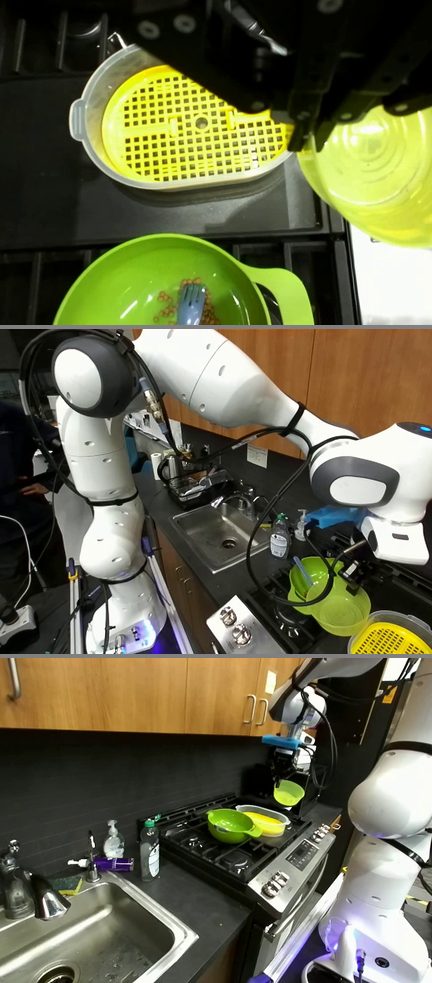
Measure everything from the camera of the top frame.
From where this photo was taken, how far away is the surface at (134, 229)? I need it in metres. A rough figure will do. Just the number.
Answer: 0.33
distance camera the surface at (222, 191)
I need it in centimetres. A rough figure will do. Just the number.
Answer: 34
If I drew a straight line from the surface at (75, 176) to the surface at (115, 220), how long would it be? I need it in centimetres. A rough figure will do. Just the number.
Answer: 7
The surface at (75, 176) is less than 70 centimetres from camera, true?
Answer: yes
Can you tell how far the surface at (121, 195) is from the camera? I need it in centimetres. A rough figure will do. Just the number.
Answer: 35
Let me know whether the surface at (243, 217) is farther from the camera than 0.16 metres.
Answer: yes
